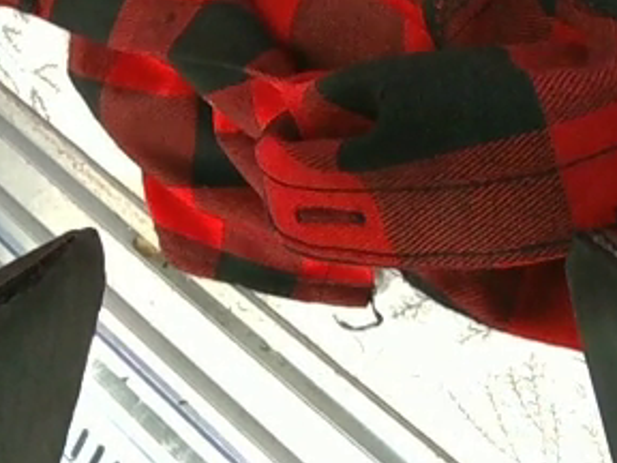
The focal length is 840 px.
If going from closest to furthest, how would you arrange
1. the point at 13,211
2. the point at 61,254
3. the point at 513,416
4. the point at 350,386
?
the point at 61,254 < the point at 513,416 < the point at 350,386 < the point at 13,211

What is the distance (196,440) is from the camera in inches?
14.50

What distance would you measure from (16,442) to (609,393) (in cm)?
8.4

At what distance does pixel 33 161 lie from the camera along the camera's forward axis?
40.5 cm

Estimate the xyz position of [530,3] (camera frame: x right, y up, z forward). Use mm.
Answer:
(51, 52, 186)

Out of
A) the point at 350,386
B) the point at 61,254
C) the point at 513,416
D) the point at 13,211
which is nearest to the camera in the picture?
the point at 61,254

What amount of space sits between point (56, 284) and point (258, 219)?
20.8 centimetres

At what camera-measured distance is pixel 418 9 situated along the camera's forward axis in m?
0.219

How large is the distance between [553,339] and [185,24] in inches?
6.04

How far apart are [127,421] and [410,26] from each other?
235 millimetres

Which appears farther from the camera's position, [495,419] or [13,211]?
[13,211]

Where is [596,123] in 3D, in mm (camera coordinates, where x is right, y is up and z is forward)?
(50, 19, 144)

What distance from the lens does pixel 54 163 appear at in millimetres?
398

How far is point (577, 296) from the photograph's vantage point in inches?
5.66

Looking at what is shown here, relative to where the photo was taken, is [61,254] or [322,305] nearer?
[61,254]

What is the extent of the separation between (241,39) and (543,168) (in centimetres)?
13.1

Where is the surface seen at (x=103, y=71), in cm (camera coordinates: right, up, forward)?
(-8.0, 6.2, 32.5)

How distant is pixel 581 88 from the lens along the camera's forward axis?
0.469ft

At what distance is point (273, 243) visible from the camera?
13.28 inches

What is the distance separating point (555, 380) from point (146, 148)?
176 mm

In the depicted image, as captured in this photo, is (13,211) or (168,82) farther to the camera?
(13,211)

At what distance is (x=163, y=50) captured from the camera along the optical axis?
0.871 ft

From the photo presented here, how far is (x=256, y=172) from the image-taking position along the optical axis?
303mm
